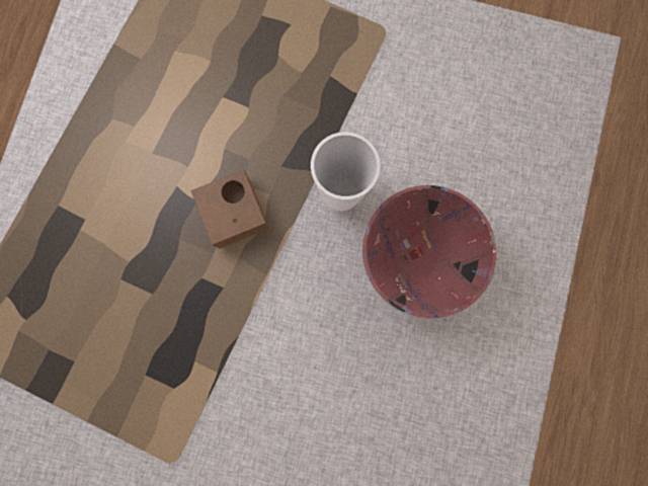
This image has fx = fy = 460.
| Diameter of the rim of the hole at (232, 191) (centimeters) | 3 |
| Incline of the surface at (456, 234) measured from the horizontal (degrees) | 52 |
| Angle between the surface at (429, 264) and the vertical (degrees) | 89 |
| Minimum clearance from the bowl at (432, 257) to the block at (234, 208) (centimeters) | 11 |
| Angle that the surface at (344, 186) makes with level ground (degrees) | 0 |
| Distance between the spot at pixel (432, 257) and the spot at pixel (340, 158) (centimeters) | 16 |
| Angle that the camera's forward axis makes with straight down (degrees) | 7 |
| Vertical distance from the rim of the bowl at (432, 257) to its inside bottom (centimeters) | 7 |
